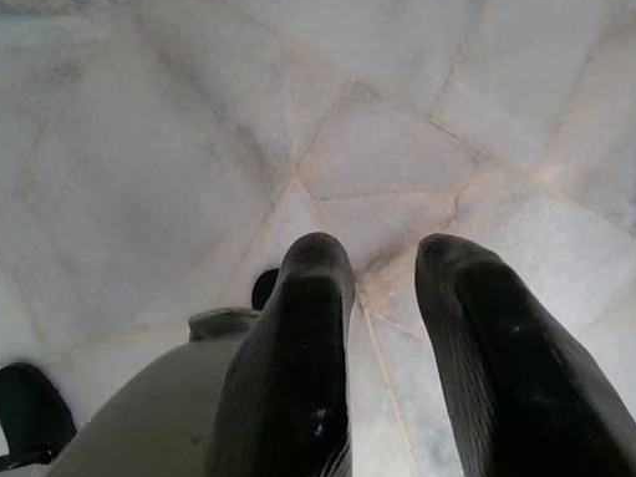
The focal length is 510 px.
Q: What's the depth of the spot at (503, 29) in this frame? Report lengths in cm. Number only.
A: 62.5
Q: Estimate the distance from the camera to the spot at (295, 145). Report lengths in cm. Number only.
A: 63.7
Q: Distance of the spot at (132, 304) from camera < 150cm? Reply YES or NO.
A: YES
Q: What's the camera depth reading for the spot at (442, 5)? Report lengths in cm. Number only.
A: 63.1
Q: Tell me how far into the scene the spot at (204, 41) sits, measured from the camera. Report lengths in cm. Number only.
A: 65.2
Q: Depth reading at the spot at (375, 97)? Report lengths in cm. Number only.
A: 63.3
